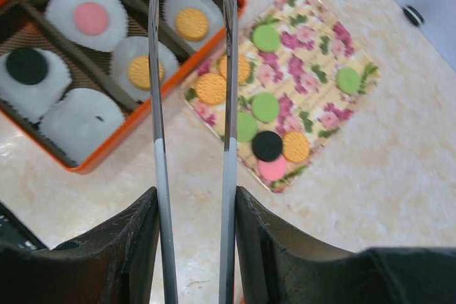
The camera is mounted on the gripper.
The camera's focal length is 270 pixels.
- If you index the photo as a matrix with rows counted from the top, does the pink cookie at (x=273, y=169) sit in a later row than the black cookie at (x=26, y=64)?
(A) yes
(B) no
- A
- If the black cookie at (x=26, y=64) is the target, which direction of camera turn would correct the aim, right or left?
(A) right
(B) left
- B
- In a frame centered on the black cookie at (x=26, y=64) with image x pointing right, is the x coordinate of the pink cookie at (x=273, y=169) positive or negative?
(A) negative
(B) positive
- B
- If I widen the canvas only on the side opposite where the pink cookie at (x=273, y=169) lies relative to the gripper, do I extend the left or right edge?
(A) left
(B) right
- A
